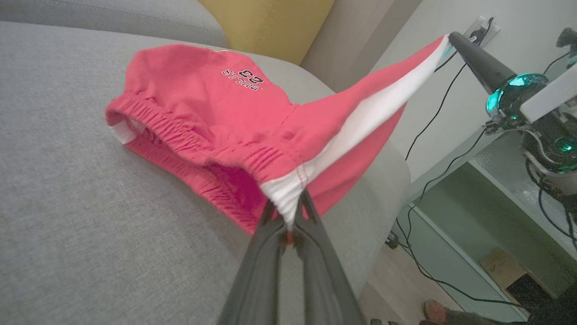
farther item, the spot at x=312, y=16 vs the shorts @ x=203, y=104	spot at x=312, y=16
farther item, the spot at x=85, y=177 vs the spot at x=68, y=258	spot at x=85, y=177
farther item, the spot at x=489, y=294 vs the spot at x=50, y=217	spot at x=489, y=294
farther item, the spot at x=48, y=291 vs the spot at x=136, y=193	spot at x=136, y=193
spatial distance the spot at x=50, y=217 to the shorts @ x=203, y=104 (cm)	13.6
